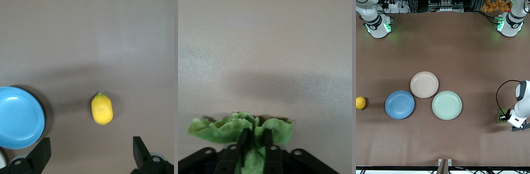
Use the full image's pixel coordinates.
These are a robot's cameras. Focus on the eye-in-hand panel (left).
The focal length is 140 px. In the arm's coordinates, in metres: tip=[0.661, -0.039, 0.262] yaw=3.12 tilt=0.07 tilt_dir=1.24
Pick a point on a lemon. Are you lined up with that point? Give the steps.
Lemon: at (102, 109)
Going straight down, the gripper lands at: (98, 91)
Offset right in the image: about 0.011 m
Offset up in the image: about -0.040 m
Image right, in the arm's axes = (cos(yaw), sin(yaw)) = (cos(3.12), sin(3.12)) = (-1.000, 0.022)
Image up, in the arm's axes = (-sin(yaw), cos(yaw)) = (-0.022, -1.000)
Move = offset right * image right + offset up * image up = 0.011 * (-1.000, 0.022) + (-0.040) * (-0.022, -1.000) = (-0.010, 0.040) m
New position = tip + move = (0.661, -0.039) + (-0.010, 0.040) = (0.651, 0.001) m
Distance to move = sqrt((-0.010)^2 + 0.040^2) = 0.041 m
Lined up (within 0.02 m)? 0.041 >= 0.02, so no
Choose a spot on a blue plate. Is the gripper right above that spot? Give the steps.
Blue plate: at (13, 116)
Going straight down, the gripper lands at: (98, 91)
Offset right in the image: about -0.267 m
Offset up in the image: about -0.078 m
Image right, in the arm's axes = (cos(yaw), sin(yaw)) = (cos(3.12), sin(3.12)) = (-1.000, 0.022)
Image up, in the arm's axes = (-sin(yaw), cos(yaw)) = (-0.022, -1.000)
Move = offset right * image right + offset up * image up = -0.267 * (-1.000, 0.022) + (-0.078) * (-0.022, -1.000) = (0.269, 0.072) m
New position = tip + move = (0.661, -0.039) + (0.269, 0.072) = (0.930, 0.033) m
Distance to move = sqrt(0.269^2 + 0.072^2) = 0.278 m
Lined up (within 0.02 m)? 0.278 >= 0.02, so no
